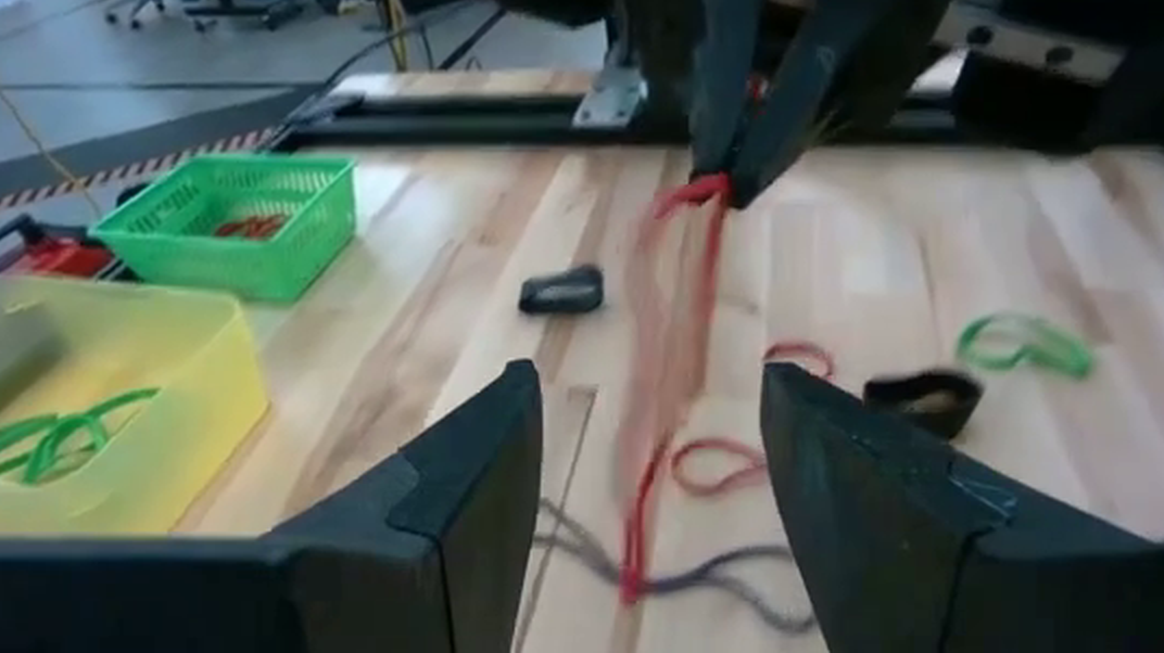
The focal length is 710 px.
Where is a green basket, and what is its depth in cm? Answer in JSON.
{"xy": [229, 187], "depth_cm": 55.7}
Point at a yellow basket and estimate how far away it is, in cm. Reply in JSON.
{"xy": [46, 346], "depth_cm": 43.3}
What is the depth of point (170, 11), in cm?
461.2
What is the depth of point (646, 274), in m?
0.456
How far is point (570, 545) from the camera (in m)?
0.307
